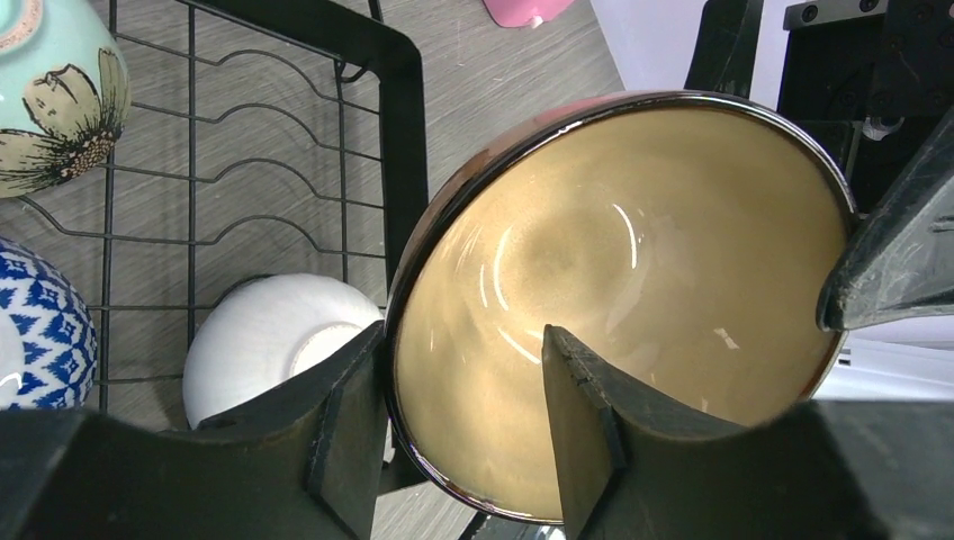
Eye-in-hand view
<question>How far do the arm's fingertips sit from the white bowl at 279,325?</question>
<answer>About 12 centimetres.</answer>
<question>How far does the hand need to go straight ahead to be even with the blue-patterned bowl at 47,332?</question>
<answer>That'd be 2 centimetres.</answer>
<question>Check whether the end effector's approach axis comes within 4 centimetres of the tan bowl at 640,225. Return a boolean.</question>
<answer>false</answer>
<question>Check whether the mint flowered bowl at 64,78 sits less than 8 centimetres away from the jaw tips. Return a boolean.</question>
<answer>false</answer>
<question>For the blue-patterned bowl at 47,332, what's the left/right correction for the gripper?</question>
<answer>Looks like 16 centimetres left.</answer>
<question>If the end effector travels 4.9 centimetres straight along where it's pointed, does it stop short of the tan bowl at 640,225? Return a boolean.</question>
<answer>false</answer>
